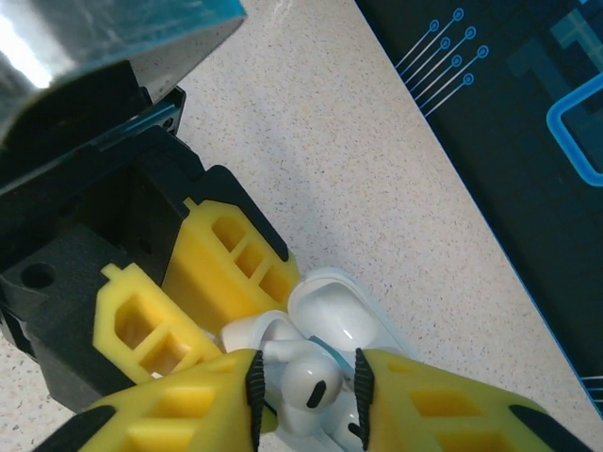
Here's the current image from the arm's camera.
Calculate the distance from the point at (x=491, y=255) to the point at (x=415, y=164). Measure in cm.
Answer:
~19 cm
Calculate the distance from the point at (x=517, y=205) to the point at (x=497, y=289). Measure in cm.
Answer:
~14 cm
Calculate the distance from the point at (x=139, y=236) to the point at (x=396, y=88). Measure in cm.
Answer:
~62 cm
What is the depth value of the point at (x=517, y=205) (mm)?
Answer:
~587 mm
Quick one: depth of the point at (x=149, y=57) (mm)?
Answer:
~50 mm
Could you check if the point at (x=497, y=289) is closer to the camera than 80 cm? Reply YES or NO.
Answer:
YES
